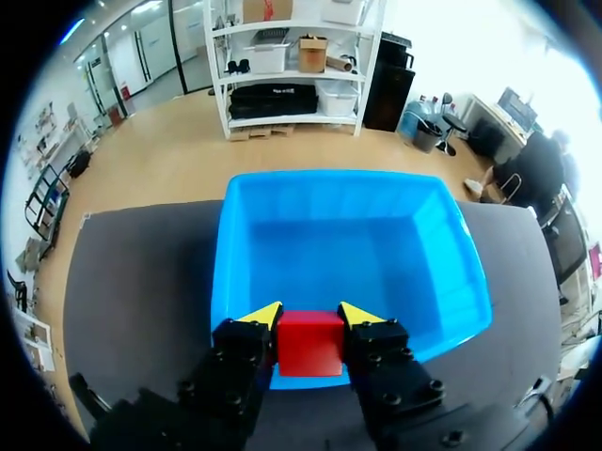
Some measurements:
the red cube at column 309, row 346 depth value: 0.08 m
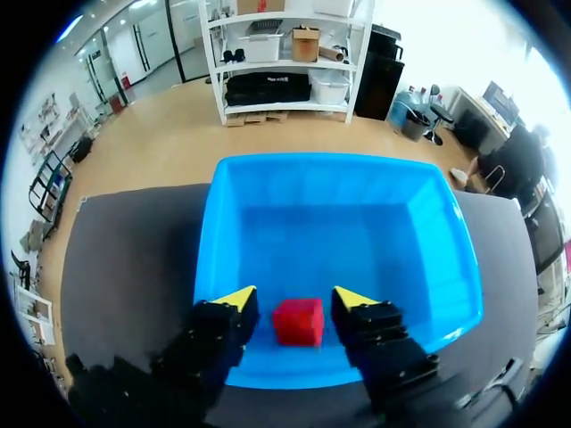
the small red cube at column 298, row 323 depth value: 0.11 m
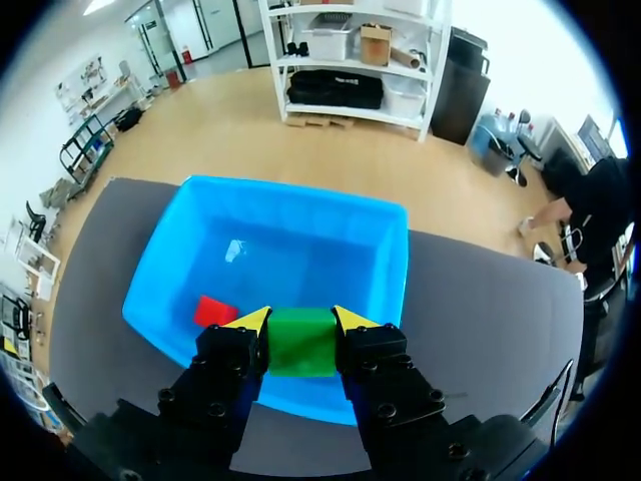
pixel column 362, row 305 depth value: 0.20 m
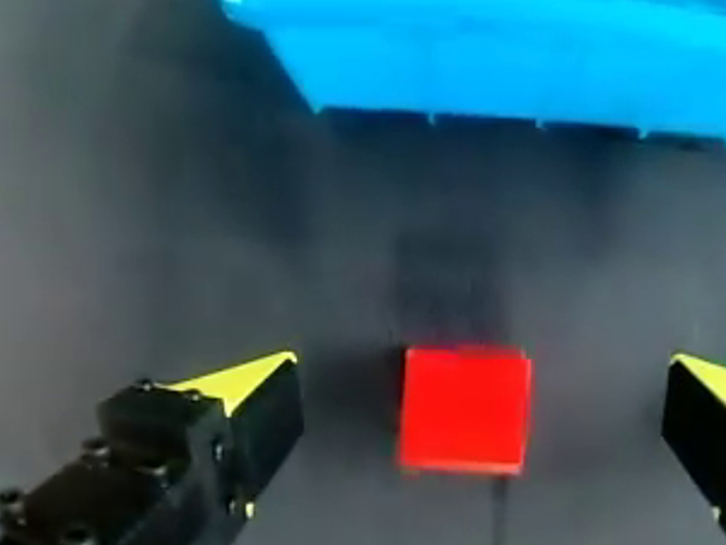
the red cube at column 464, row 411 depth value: 0.12 m
